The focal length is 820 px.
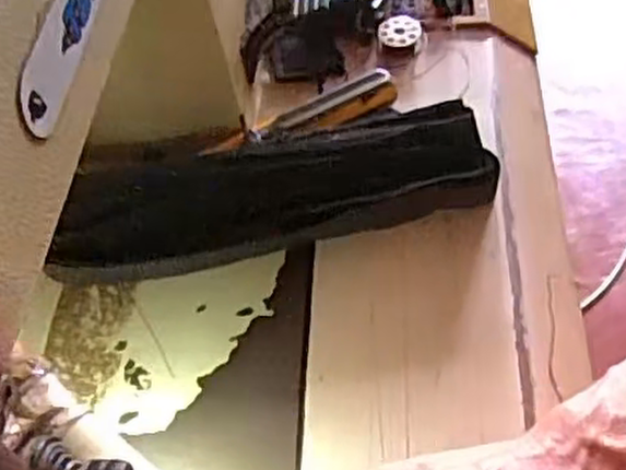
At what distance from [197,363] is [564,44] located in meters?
1.44

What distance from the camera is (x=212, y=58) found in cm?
40.9

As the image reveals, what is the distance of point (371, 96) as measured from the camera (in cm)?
43.2

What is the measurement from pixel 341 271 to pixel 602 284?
3.222 feet

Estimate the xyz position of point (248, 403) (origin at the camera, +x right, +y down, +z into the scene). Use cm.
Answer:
(-2.8, 7.3, 35.4)

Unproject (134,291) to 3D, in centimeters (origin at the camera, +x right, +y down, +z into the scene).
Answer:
(-8.5, 2.7, 39.4)

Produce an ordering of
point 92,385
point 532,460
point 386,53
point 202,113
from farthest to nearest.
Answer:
1. point 386,53
2. point 202,113
3. point 92,385
4. point 532,460

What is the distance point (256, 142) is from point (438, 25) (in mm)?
145

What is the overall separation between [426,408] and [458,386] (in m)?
0.02

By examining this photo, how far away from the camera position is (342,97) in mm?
432

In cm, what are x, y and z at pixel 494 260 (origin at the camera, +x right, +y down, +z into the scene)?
(8.5, 1.2, 38.3)

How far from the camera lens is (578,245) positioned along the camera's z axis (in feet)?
4.39

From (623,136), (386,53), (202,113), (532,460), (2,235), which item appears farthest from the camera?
(623,136)

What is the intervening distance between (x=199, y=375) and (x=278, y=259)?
0.224ft

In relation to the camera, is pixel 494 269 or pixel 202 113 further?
pixel 202 113

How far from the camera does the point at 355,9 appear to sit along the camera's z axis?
0.48m

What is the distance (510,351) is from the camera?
35.4 cm

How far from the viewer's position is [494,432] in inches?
12.99

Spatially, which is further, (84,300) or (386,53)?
(386,53)

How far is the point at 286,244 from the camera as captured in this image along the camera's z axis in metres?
0.40

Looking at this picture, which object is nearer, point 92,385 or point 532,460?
point 532,460

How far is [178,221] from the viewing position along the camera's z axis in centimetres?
39.1

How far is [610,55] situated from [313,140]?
1354mm
